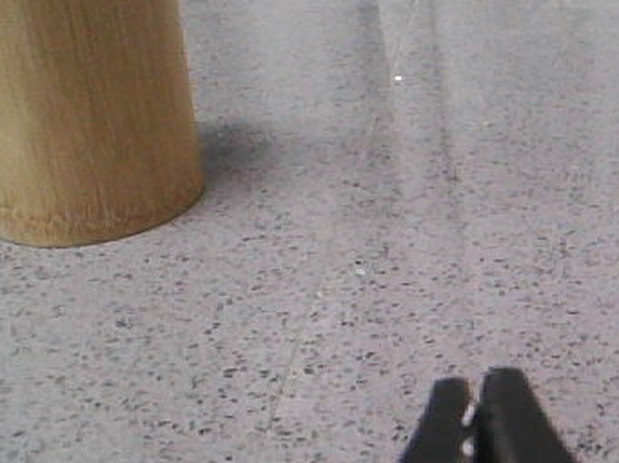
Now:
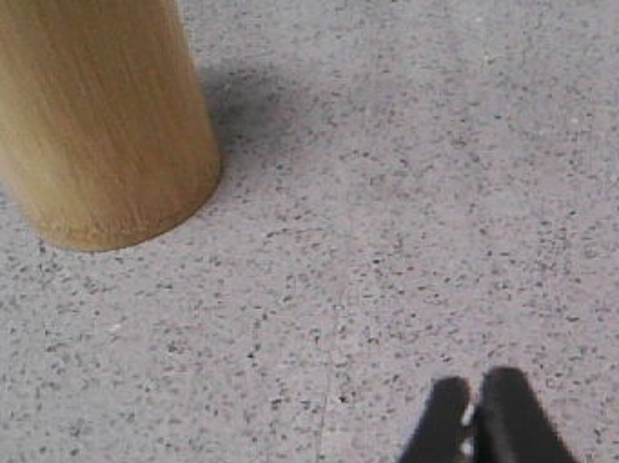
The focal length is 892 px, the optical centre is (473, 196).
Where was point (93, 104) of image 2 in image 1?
[77, 60]
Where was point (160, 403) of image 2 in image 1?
[96, 369]
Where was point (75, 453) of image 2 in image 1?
out of view
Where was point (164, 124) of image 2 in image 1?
[148, 106]
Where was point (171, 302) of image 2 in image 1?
[127, 288]
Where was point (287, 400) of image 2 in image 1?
[243, 369]
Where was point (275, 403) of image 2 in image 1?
[228, 372]
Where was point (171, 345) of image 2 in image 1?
[120, 322]
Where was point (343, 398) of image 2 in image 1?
[308, 370]
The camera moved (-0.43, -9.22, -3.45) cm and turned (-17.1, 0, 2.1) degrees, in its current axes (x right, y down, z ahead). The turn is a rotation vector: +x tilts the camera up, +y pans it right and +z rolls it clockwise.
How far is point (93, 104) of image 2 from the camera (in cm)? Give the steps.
In image 1: (77, 60)
Lens distortion: small
Corrected for the turn = (77, 60) rotated by (17.1, 0, -2.1) degrees = (29, -218)
Shift in y = -218 - 104 = -322 px
Pixels from centre = -218 - 196 = -414 px
Depth = (focal length * move down - pixels from centre * move ahead) / shift = (892 * (-9.22) - (-414) * (-3.45)) / (-322) = (-8224.24 - 1428.3) / (-322) = -9652.54 / (-322) = 30.0 cm
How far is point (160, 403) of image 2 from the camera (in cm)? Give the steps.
In image 1: (96, 369)
Lens distortion: small
Corrected for the turn = (96, 369) rotated by (17.1, 0, -2.1) degrees = (103, 114)
Shift in y = 114 - 403 = -289 px
Pixels from centre = 114 - 196 = -82 px
Depth = (focal length * move down - pixels from centre * move ahead) / shift = (892 * (-9.22) - (-82) * (-3.45)) / (-289) = (-8224.24 - 282.9) / (-289) = -8507.14 / (-289) = 29.4 cm
